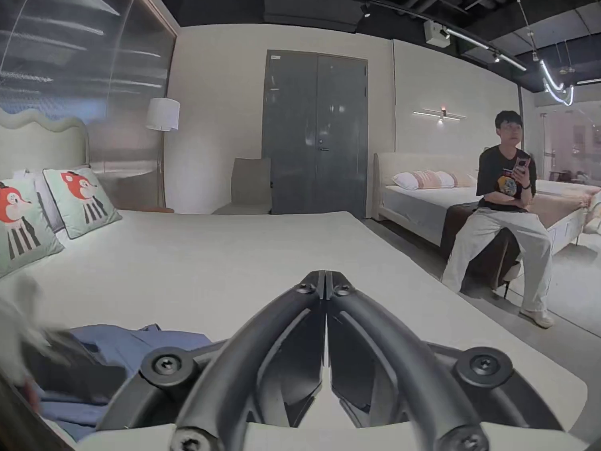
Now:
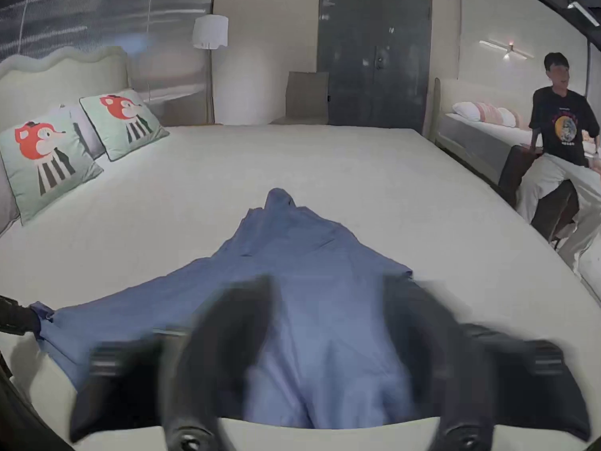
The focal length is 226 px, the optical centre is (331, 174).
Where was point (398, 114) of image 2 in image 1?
[341, 191]
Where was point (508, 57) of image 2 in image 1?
[442, 122]
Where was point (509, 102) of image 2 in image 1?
[446, 164]
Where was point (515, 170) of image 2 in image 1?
[453, 229]
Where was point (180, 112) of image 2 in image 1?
[133, 191]
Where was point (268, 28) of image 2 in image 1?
[217, 111]
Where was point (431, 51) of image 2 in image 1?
[368, 128]
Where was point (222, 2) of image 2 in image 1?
[176, 82]
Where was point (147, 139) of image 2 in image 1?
[102, 221]
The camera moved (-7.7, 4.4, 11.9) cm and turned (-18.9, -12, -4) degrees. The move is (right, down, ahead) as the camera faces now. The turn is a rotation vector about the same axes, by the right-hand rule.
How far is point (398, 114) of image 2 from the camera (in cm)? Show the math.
Match in image 1: (341, 191)
Lens distortion: small
Without the rotation = (341, 191) rotated by (18.9, 12, 4) degrees = (392, 117)
Parallax in x = 392 - 398 = -6 px, too small to triangulate
Depth by eye ~ 281.7 cm
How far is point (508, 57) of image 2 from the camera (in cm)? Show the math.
Match in image 1: (442, 122)
Lens distortion: too large to triangulate
Depth by eye ~ 238.6 cm
